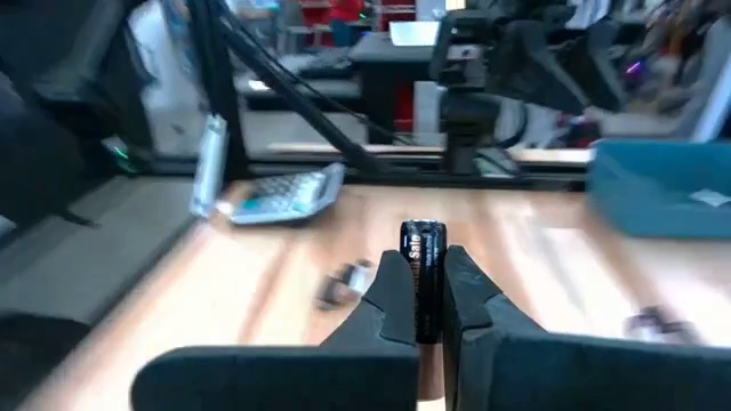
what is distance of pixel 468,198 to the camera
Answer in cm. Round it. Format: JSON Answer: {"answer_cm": 55}
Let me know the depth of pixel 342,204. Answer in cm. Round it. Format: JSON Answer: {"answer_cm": 53}
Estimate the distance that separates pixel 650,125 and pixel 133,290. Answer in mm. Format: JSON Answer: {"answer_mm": 4216}
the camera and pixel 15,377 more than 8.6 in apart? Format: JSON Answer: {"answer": true}
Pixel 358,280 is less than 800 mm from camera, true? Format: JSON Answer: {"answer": true}
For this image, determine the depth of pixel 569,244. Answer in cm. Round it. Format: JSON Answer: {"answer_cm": 45}
